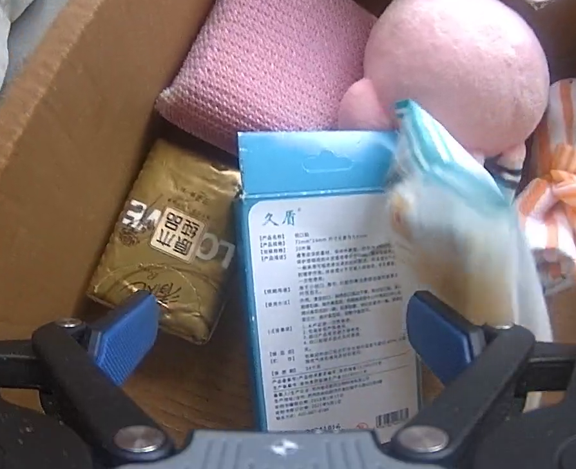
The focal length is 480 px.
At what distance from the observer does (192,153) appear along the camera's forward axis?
0.646 feet

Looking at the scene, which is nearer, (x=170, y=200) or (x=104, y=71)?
(x=104, y=71)

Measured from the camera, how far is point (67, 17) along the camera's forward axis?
112 mm

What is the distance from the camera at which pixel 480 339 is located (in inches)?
4.02

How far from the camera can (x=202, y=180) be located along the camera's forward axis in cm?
19.5

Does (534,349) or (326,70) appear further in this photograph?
(326,70)

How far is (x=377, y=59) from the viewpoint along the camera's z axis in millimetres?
199

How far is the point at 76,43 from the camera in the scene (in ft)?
0.368

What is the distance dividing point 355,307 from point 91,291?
105 mm

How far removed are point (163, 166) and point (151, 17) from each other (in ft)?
0.210

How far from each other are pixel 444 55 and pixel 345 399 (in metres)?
0.146

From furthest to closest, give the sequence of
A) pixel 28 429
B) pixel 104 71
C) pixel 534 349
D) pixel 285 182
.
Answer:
pixel 285 182 > pixel 104 71 > pixel 534 349 > pixel 28 429

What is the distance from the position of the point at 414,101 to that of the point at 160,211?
0.372ft

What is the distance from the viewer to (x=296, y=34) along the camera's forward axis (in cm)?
19.9

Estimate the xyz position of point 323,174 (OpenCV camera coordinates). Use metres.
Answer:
(0.014, -0.023, 0.184)

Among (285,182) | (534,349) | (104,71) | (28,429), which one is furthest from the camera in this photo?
(285,182)

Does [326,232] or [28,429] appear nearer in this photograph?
[28,429]

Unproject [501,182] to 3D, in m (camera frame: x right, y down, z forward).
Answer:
(0.104, -0.023, 0.218)

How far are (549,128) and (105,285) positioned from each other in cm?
24.0

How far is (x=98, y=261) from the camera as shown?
18.6 centimetres

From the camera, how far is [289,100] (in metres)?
0.191

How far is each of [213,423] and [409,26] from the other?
0.195 metres

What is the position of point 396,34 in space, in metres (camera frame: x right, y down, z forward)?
(0.048, -0.086, 0.192)
